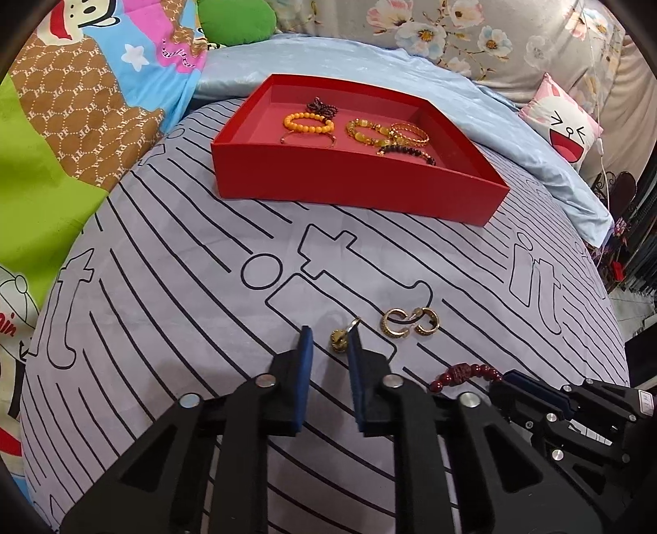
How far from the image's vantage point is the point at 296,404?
0.07m

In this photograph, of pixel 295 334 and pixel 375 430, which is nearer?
pixel 375 430

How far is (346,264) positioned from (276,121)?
224mm

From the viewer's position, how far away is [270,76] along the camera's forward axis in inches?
10.60

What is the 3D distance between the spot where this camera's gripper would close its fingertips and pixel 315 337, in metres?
0.008

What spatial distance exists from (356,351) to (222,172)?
5.81 inches

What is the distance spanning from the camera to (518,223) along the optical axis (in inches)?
9.27

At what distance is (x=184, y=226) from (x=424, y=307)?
17.3cm

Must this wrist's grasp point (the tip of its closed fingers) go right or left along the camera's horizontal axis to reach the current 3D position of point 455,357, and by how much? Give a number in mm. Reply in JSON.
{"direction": "right", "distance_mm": 79}

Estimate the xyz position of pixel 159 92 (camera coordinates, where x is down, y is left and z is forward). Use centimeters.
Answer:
(-26.4, 25.6, 24.8)

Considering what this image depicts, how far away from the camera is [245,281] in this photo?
5.70 inches

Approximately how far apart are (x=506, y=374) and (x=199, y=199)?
0.845ft

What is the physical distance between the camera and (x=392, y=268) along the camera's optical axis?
6.56 inches

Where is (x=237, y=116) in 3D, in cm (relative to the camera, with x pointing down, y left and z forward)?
(-13.2, 7.9, 18.3)

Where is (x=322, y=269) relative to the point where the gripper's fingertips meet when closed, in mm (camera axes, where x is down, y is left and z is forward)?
(-33, 3, 28)

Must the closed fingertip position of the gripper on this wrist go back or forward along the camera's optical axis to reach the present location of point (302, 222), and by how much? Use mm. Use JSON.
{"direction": "forward", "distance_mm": 47}

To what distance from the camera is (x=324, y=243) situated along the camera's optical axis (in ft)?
0.56

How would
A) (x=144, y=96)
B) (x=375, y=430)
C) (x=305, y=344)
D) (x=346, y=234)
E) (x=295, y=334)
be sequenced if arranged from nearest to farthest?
1. (x=375, y=430)
2. (x=305, y=344)
3. (x=295, y=334)
4. (x=346, y=234)
5. (x=144, y=96)

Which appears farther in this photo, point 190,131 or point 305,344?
point 190,131

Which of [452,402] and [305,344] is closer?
[452,402]

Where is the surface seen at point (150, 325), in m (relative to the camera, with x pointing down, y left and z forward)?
(0.033, 0.102, 0.117)

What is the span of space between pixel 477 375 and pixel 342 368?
0.289 feet

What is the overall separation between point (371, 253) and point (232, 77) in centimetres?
36.1

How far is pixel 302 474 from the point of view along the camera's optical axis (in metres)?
0.09

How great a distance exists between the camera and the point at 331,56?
0.50 metres

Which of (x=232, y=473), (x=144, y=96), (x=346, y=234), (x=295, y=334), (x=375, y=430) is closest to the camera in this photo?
(x=232, y=473)

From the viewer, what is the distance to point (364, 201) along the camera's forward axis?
0.618ft
